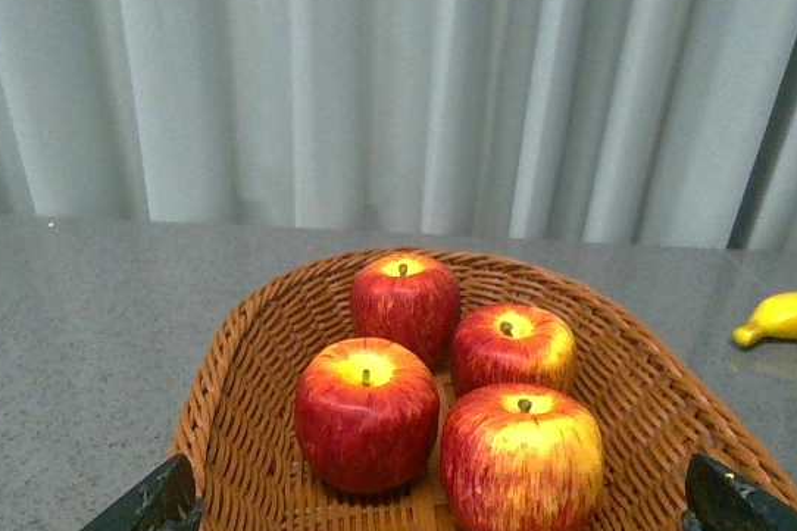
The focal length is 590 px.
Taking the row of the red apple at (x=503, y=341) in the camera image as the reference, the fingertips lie below it.
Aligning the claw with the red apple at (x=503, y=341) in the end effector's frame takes 5.7cm to the right and 8.4cm down.
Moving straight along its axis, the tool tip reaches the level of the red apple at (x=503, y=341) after 18.6cm.
